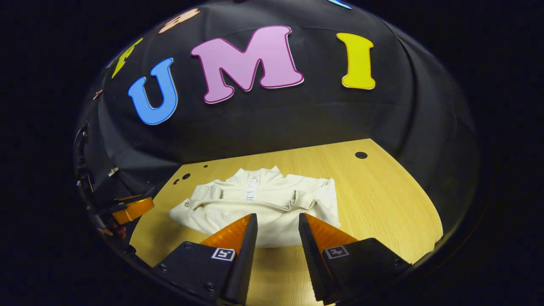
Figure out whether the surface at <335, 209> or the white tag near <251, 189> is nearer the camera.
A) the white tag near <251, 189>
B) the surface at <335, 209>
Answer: B) the surface at <335, 209>
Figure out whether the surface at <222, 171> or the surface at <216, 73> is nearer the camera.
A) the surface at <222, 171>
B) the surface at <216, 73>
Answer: B) the surface at <216, 73>
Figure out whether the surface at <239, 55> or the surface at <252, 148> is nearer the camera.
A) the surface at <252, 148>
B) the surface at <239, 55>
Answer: B) the surface at <239, 55>
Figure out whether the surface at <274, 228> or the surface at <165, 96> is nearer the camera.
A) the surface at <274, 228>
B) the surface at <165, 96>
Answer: A) the surface at <274, 228>
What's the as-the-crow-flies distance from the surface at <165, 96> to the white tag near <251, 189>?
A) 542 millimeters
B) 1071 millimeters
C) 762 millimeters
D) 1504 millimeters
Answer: A) 542 millimeters
